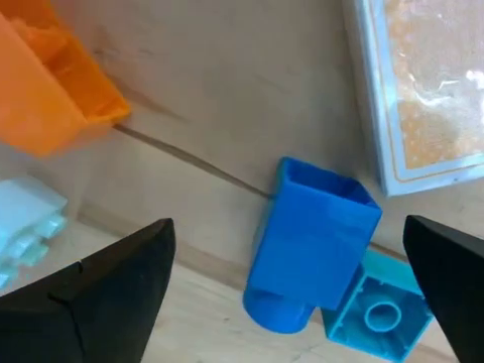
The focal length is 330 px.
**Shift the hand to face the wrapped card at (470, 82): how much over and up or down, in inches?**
2.0 inches to the right; 1.9 inches up.

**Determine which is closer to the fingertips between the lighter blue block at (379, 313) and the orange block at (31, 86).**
The lighter blue block.

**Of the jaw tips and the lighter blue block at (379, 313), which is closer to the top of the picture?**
The jaw tips.

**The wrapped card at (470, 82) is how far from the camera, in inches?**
3.8 inches.

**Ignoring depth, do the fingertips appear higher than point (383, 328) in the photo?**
Yes.

